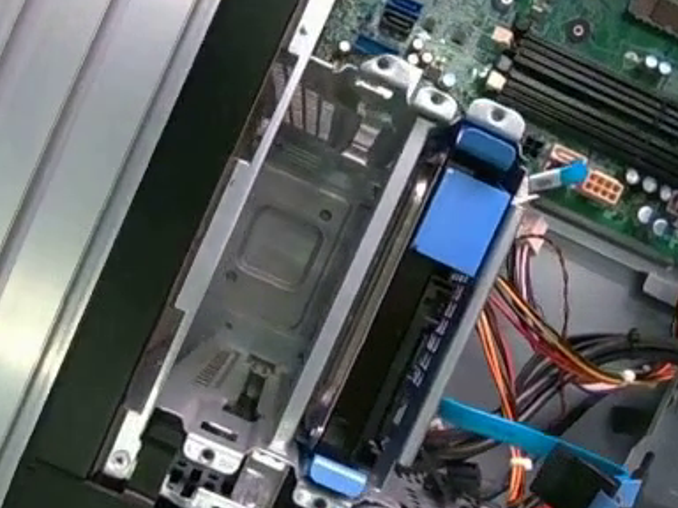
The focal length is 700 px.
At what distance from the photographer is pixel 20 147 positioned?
353mm

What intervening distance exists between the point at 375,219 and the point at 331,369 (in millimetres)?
48

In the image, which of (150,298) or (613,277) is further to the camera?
(613,277)

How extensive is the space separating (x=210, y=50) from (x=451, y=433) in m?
0.186

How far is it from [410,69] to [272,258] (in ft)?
0.571

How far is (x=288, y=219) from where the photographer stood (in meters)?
0.359

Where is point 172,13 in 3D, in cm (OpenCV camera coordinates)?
(-8.5, -12.2, 35.5)

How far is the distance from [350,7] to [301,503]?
239mm

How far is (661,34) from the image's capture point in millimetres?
351

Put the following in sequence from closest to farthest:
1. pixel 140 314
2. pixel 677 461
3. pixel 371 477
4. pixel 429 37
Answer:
1. pixel 140 314
2. pixel 371 477
3. pixel 677 461
4. pixel 429 37

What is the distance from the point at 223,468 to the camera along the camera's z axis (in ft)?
0.664

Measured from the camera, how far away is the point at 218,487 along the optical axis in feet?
0.657

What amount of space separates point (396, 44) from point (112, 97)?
14.6 centimetres

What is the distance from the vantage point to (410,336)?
8.23 inches

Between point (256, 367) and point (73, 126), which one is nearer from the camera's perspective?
point (256, 367)

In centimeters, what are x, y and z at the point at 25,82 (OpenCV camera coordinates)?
(-16.0, -8.8, 35.3)

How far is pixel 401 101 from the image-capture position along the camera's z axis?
0.212 m

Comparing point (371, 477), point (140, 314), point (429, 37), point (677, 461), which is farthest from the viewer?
point (429, 37)

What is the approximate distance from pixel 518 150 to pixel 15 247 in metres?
0.266

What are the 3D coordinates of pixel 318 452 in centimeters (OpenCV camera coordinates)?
(-0.6, 5.9, 20.6)

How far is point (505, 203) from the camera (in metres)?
0.207

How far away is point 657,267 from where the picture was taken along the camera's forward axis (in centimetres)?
36.2

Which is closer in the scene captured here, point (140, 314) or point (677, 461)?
point (140, 314)
